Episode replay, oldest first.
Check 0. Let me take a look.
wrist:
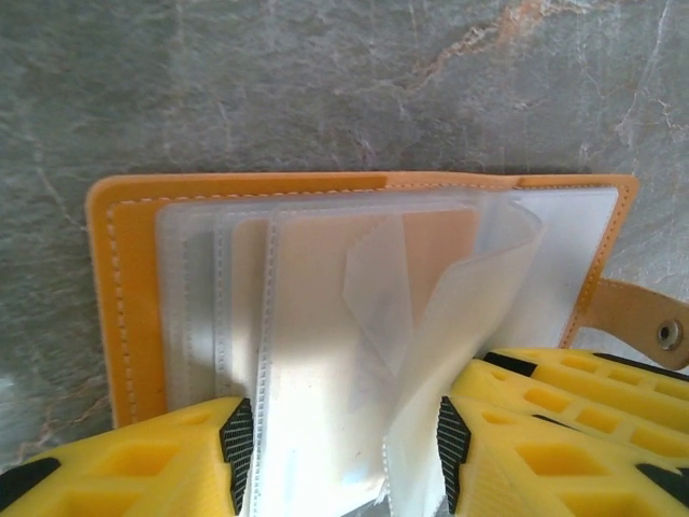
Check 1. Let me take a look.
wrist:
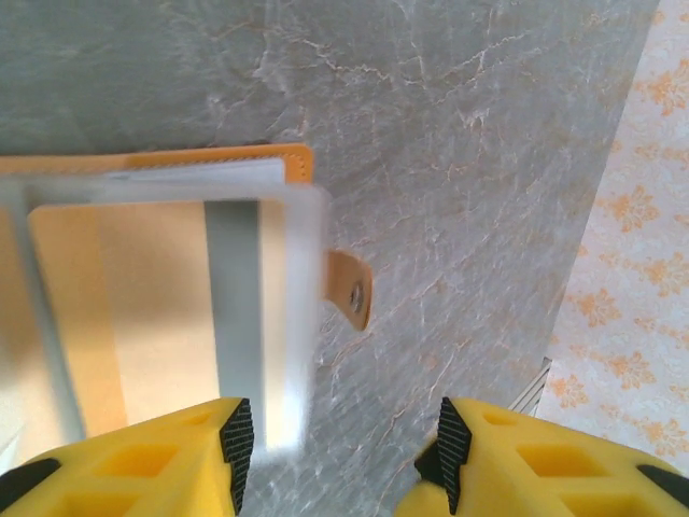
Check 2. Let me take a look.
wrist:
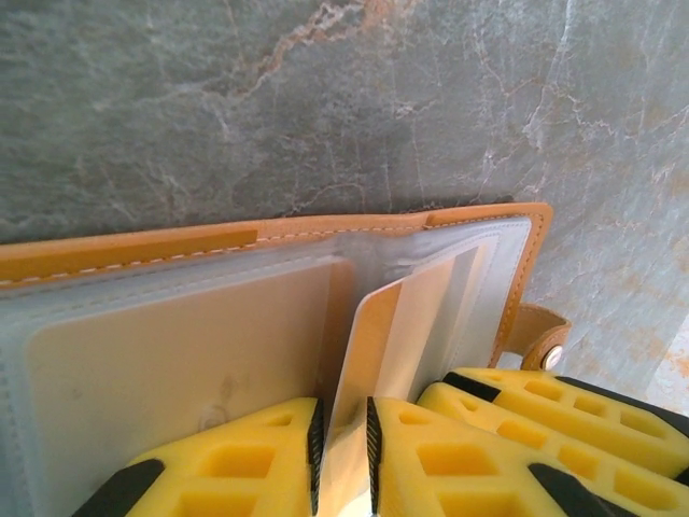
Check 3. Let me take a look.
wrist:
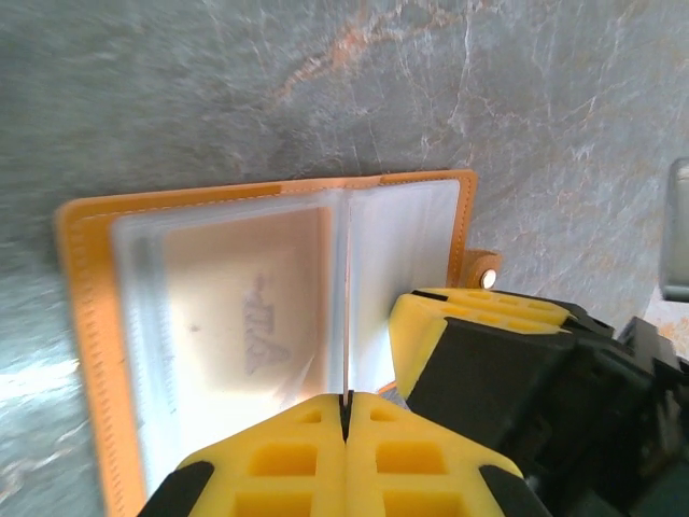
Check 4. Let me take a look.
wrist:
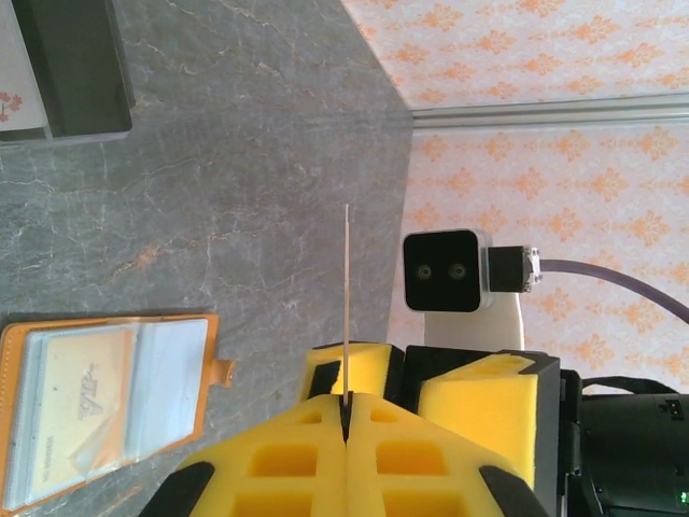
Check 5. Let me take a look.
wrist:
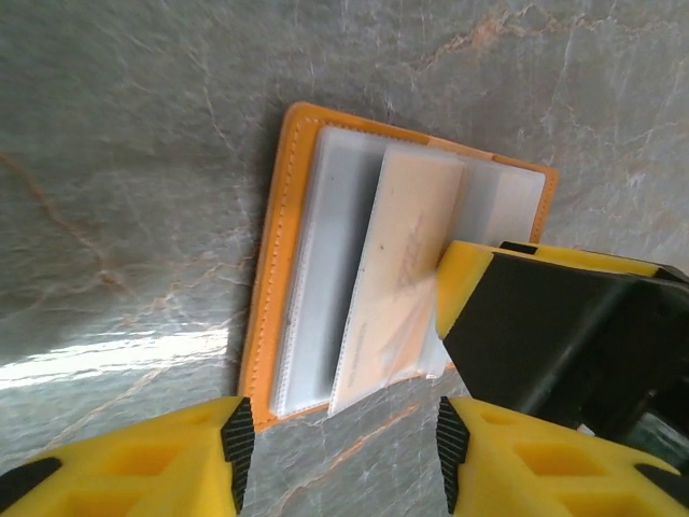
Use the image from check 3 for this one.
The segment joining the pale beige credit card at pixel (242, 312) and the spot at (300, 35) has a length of 0.083 m.
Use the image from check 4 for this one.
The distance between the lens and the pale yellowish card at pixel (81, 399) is 0.251 m.
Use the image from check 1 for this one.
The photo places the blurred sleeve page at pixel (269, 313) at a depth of 0.150 m.
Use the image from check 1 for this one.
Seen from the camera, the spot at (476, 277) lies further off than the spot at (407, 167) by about 0.107 m.
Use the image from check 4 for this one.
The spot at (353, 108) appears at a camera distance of 0.574 m.
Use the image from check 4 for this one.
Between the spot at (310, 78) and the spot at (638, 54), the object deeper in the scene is the spot at (638, 54).
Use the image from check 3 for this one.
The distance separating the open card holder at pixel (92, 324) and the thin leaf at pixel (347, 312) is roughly 0.085 m.
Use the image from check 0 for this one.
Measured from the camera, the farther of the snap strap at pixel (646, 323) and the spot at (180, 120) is the snap strap at pixel (646, 323).
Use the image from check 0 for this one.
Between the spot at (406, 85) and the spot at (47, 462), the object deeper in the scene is the spot at (406, 85).
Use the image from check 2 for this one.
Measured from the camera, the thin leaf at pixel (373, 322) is 0.090 m away.
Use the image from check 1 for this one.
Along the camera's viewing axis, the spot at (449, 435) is 0.086 m out.
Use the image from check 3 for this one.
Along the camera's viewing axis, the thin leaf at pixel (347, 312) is 0.161 m out.
